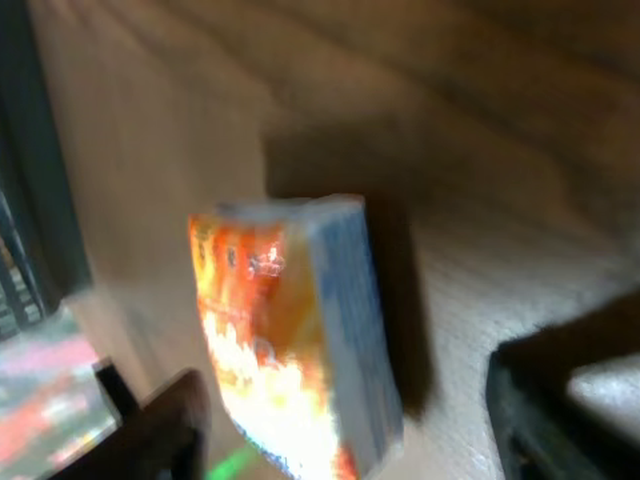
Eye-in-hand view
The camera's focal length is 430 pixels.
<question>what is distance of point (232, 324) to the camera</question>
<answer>10.2 cm</answer>
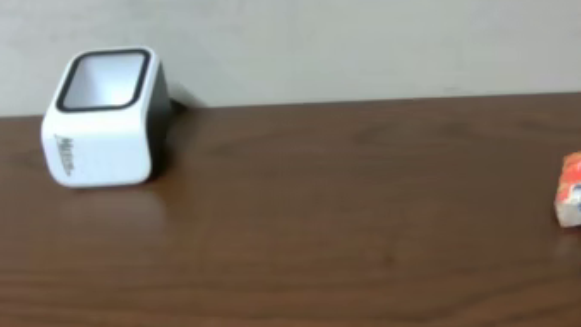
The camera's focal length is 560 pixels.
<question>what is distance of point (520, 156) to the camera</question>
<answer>47.9 cm</answer>
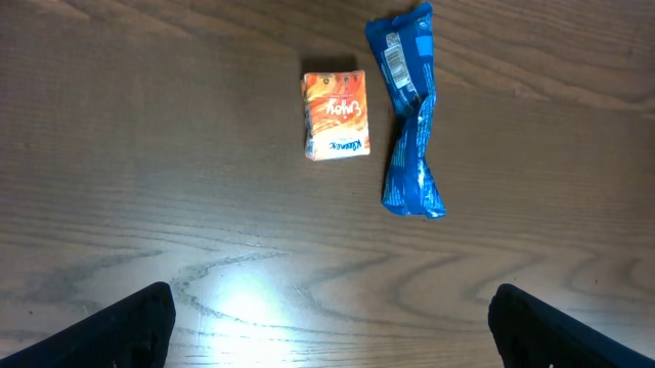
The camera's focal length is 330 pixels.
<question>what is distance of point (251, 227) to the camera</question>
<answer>30.3 cm</answer>
